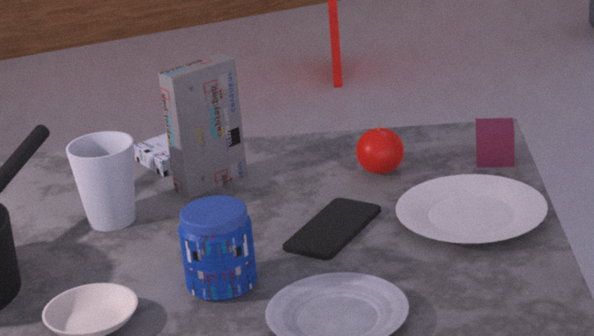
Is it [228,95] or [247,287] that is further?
[228,95]

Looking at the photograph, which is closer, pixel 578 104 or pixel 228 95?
pixel 228 95

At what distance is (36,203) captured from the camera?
163.5 centimetres

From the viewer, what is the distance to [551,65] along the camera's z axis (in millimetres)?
4373

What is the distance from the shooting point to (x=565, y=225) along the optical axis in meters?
3.219

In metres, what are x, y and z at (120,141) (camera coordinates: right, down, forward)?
(-0.242, -0.037, 1.553)

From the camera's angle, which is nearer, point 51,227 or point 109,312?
point 109,312

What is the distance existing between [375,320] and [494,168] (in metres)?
0.427

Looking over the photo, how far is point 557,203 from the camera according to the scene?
10.975 ft

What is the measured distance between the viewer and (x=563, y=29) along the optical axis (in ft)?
15.541

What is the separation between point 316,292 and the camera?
4.377 ft

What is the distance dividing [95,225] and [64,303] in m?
0.211

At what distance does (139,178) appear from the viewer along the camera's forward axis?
5.519ft

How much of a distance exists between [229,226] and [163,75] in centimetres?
32.1

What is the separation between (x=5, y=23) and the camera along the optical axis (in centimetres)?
491.5

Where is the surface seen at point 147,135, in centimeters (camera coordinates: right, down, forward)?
(-53.6, -11.7, 406.6)

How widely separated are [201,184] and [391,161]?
272 millimetres
